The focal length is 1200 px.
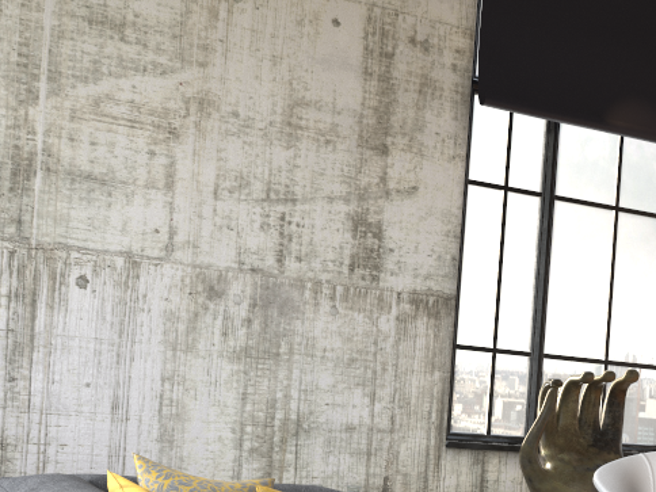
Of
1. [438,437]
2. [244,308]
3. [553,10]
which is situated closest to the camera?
[244,308]

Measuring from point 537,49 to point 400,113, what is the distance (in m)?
1.10

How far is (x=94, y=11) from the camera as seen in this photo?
21.7ft

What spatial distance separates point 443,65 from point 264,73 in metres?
1.18

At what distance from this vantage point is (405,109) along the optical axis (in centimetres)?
733

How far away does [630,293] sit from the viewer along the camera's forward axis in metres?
8.06

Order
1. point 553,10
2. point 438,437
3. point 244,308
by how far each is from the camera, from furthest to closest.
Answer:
point 553,10 > point 438,437 > point 244,308

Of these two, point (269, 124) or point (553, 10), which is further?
point (553, 10)

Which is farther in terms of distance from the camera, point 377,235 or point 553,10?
point 553,10

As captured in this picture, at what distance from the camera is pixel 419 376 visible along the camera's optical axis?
7210 mm

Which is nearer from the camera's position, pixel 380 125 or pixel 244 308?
pixel 244 308

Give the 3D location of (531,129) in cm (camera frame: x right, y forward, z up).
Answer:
(132, 783, 75)

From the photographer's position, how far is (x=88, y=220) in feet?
21.2

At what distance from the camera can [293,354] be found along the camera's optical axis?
6883 millimetres

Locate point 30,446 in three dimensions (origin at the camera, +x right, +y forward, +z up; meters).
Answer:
(-1.53, 6.23, -1.04)

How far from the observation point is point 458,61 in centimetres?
752

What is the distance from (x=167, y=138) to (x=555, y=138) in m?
2.61

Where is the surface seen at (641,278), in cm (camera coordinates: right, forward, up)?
(214, 811, -22)

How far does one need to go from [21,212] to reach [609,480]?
3374mm

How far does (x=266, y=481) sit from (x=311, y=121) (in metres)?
3.33

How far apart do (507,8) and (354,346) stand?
7.77 ft

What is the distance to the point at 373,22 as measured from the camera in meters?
7.29

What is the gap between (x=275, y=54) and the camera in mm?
7011
